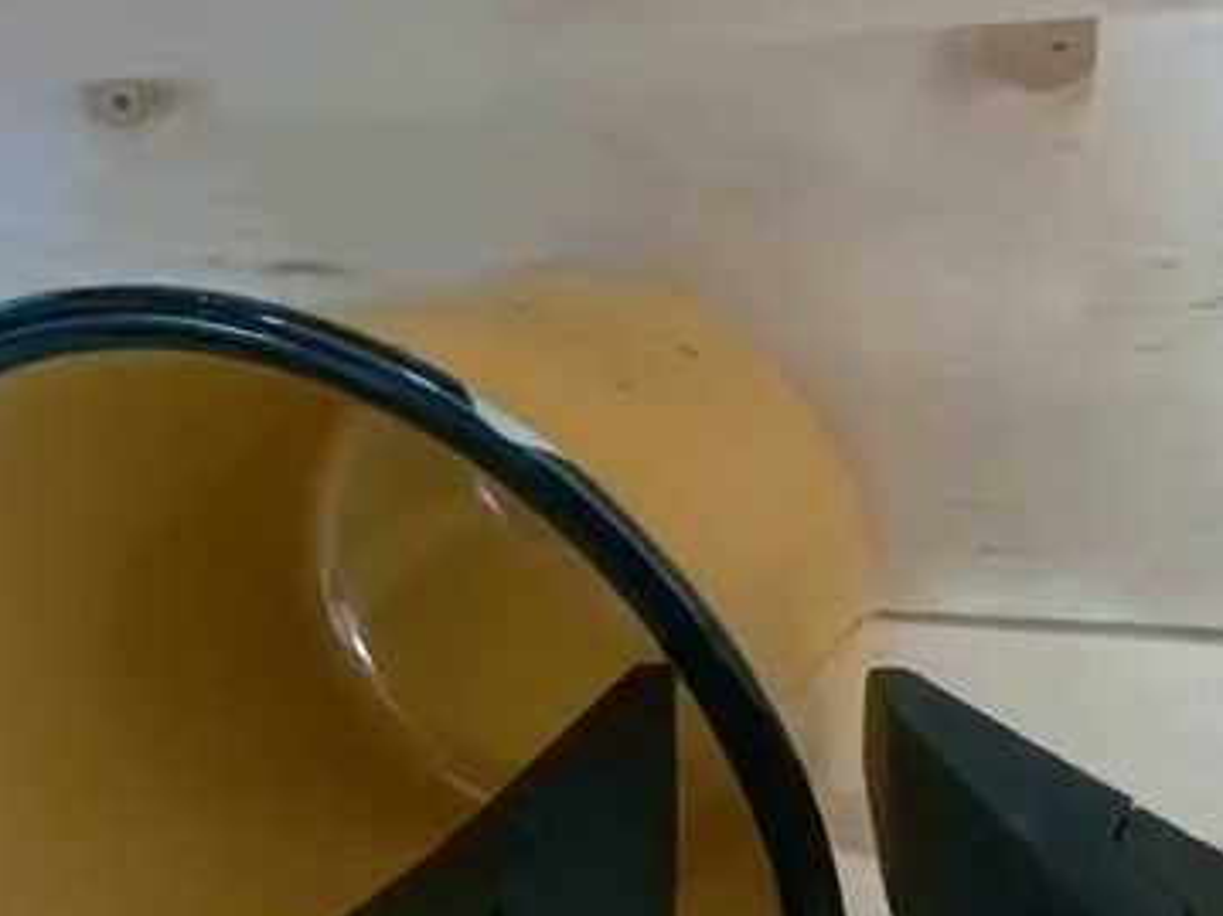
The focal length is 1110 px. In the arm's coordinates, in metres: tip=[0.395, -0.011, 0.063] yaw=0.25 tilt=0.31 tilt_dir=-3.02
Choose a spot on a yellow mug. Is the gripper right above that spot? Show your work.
Yellow mug: pixel (216, 563)
Spot straight below the gripper: (802, 719)
Error right in the picture ≈ -0.096 m
Error up in the picture ≈ -0.005 m (measured in the arm's xy plane; from this camera angle, the point appears above the landing spot)
Picture right, in the arm's axes = (cos(yaw), sin(yaw)) = (cos(0.25), sin(0.25)) = (0.969, 0.247)
Picture up, in the arm's axes = (-sin(yaw), cos(yaw)) = (-0.247, 0.969)
Move = error right * picture right + error up * picture up = -0.096 * (0.969, 0.247) + (-0.005) * (-0.247, 0.969) = (-0.092, -0.029) m
Target = tip + move = (0.395, -0.011) + (-0.092, -0.029) = (0.303, -0.040) m
Length of the move = sqrt((-0.092)^2 + (-0.029)^2) = 0.096 m
Lined up (within 0.02 m)? 0.096 >= 0.02, so no
